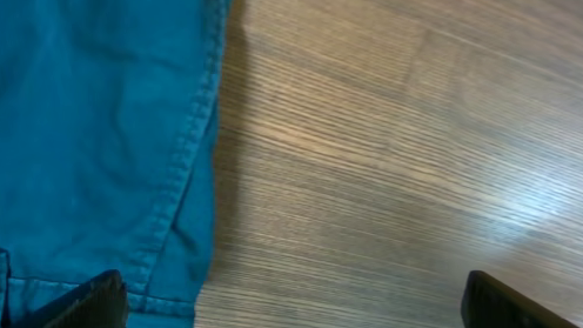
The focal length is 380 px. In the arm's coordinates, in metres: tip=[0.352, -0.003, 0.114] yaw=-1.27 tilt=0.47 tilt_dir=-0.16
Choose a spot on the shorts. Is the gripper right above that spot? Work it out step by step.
Shorts: pixel (51, 119)
Spot straight below the gripper: (248, 204)
Error right in the picture ≈ -0.083 m
Error up in the picture ≈ 0.045 m
Picture right, in the arm's axes = (cos(yaw), sin(yaw)) = (cos(-1.27), sin(-1.27)) = (0.296, -0.955)
Picture up, in the arm's axes = (-sin(yaw), cos(yaw)) = (0.955, 0.296)
Move = error right * picture right + error up * picture up = -0.083 * (0.296, -0.955) + 0.045 * (0.955, 0.296) = (0.018, 0.093) m
Goal = tip + move = (0.352, -0.003) + (0.018, 0.093) = (0.370, 0.090) m
Distance to move = sqrt(0.018^2 + 0.093^2) = 0.095 m
Lined up (within 0.02 m)? 0.095 >= 0.02, so no
